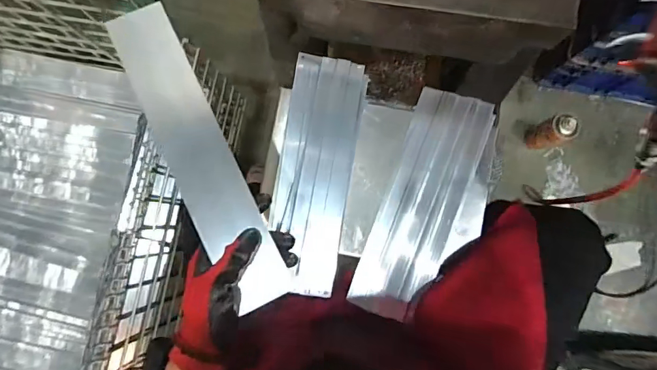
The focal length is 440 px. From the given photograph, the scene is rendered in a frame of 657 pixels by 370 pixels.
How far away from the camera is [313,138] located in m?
0.618

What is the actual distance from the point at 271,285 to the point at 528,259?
13.12 inches

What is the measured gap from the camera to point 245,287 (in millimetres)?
567

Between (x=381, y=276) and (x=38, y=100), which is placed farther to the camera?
(x=38, y=100)

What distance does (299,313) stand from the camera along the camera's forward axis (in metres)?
0.587

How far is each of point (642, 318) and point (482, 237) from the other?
2.929 feet

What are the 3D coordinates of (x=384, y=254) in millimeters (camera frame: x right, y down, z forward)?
(80, 99, 624)

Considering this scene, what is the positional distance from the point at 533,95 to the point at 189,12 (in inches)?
37.89

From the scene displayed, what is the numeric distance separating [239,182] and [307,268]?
211mm

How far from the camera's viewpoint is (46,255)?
3.629 ft

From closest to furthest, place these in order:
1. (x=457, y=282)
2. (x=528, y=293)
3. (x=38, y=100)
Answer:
(x=528, y=293), (x=457, y=282), (x=38, y=100)

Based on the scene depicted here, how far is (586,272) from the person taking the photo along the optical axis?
0.601 m

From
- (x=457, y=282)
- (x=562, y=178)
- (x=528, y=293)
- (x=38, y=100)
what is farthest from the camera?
(x=562, y=178)

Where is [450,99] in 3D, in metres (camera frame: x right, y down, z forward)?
(0.176, -0.124, 0.630)

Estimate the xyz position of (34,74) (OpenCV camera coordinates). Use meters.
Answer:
(-0.699, -0.264, 1.041)

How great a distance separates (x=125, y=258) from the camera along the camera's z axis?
699 mm

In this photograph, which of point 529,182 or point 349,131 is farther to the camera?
point 529,182

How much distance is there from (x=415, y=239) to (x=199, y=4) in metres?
0.973

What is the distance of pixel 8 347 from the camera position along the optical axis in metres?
1.045

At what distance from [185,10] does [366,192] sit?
885 mm

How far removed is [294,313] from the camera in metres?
0.586

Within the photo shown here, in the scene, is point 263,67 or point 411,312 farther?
point 263,67

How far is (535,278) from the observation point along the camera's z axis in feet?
1.768
